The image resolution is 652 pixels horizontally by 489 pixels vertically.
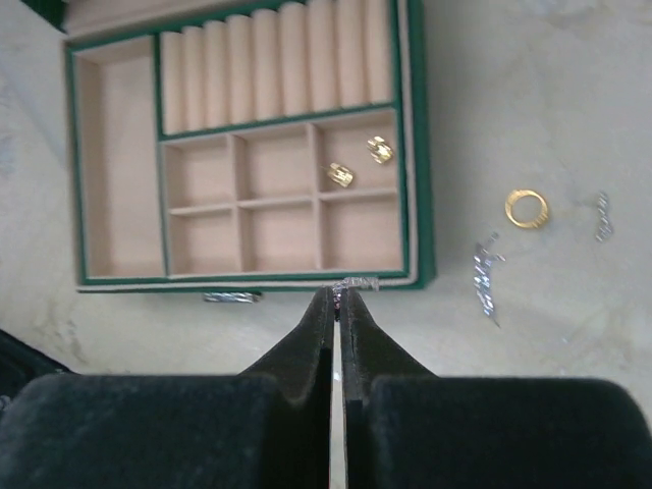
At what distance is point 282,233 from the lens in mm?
262

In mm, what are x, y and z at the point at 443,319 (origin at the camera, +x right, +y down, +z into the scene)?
(73, 47, 273)

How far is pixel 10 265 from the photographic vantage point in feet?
1.308

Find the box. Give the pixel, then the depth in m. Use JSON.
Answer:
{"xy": [418, 153], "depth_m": 0.225}

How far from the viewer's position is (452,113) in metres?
0.268

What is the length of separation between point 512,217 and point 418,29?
0.119 meters

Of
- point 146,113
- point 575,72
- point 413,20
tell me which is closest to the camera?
point 413,20

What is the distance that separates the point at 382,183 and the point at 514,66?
0.355 ft

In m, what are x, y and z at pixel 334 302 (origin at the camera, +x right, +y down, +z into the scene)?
(0.003, 0.017, 0.128)

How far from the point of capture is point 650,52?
233 millimetres

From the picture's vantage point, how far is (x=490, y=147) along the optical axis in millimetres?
261

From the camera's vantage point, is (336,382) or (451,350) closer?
(336,382)

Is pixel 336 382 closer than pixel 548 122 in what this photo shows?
Yes

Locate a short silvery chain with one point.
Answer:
(486,274)

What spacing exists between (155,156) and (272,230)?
0.098m

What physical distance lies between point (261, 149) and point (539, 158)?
162 millimetres

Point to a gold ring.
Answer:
[526,208]

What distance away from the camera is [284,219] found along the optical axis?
0.857 feet

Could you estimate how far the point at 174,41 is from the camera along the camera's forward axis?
0.881 feet

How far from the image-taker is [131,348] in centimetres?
35.5
